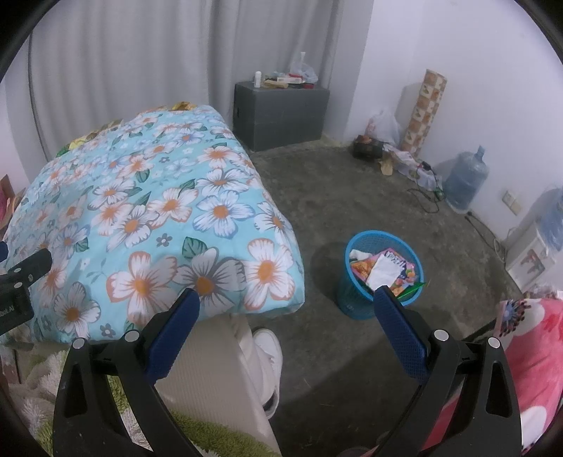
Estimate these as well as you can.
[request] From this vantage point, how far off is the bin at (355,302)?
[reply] 23.0 in
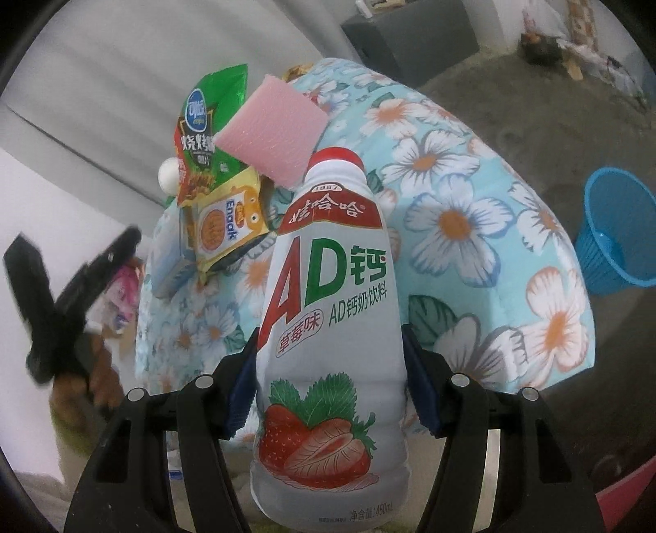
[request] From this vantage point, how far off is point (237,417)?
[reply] 2.8 in
